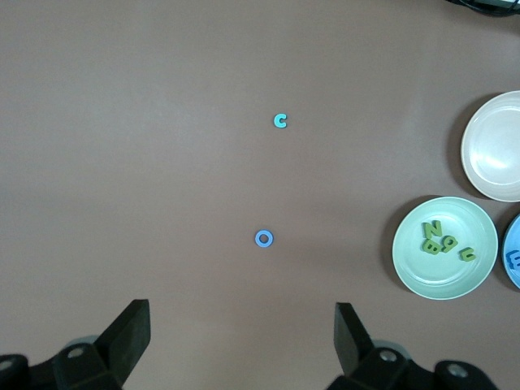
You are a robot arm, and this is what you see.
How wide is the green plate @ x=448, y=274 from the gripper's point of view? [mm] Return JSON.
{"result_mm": 197}
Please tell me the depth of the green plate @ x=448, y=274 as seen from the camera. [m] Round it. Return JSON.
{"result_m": 0.61}
